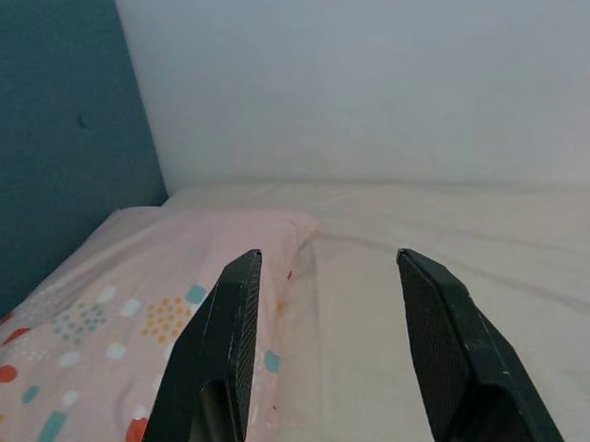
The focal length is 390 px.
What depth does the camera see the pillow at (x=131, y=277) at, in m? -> 0.484 meters
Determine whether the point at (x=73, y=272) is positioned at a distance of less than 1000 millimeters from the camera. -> yep
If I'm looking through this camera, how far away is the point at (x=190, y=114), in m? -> 0.890 meters
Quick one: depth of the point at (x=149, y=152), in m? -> 0.903 meters
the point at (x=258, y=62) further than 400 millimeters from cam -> yep
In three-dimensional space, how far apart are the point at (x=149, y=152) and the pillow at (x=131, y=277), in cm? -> 49.9 centimeters
